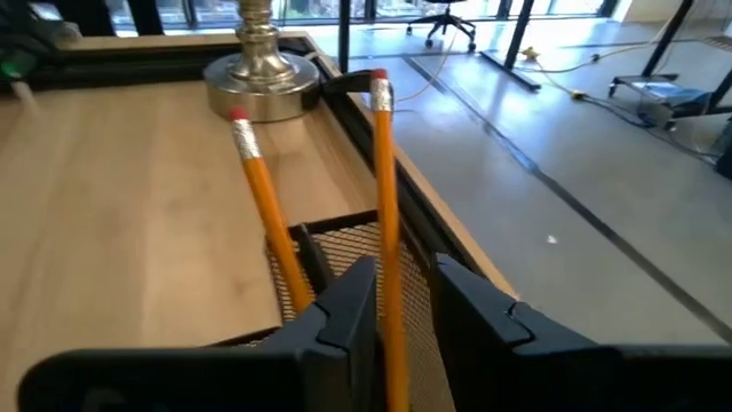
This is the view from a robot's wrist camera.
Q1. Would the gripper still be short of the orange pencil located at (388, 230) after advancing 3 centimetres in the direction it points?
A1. No

